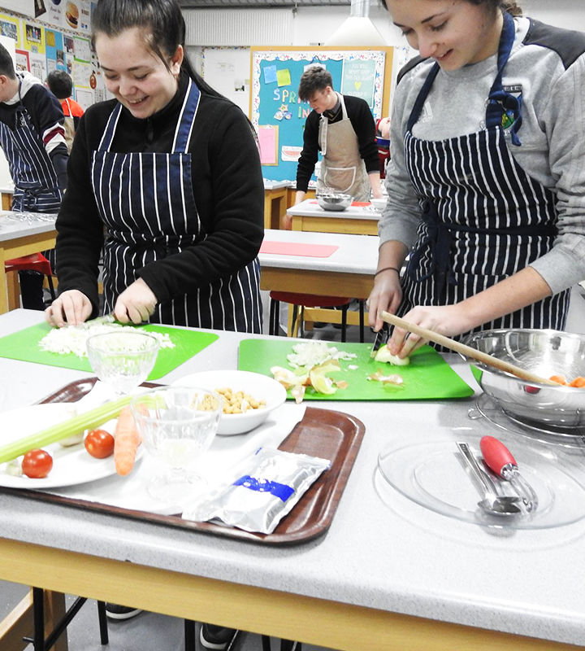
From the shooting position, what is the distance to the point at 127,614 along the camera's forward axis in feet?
5.46

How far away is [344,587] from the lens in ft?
2.02

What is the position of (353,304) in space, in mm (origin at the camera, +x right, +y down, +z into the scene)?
(482, -163, 4750)

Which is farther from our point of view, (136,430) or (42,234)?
(42,234)

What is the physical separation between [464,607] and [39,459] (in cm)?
52

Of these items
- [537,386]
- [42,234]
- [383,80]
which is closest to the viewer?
[537,386]

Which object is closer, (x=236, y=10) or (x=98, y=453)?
(x=98, y=453)

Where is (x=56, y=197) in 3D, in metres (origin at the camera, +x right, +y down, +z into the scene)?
(-1.50, -0.81, 3.84)

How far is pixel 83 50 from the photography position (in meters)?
8.59

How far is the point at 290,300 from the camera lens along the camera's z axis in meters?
2.94

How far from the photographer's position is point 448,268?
4.59 ft

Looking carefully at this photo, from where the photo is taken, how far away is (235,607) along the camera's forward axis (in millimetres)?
662

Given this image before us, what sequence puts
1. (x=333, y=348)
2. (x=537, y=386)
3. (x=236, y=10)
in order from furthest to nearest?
(x=236, y=10) > (x=333, y=348) > (x=537, y=386)

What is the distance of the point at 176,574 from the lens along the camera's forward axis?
674mm

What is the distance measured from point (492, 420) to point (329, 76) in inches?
144

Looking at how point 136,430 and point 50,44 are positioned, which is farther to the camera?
point 50,44

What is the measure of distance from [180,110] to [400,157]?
57 centimetres

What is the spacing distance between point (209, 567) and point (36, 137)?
3.58 metres

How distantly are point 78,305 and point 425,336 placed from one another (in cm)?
86

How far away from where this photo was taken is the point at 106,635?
1.57 m

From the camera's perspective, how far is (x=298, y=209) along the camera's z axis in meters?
3.81

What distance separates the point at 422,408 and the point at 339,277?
1.40 metres

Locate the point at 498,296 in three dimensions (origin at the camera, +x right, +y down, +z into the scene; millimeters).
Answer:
(395, -55, 1160)
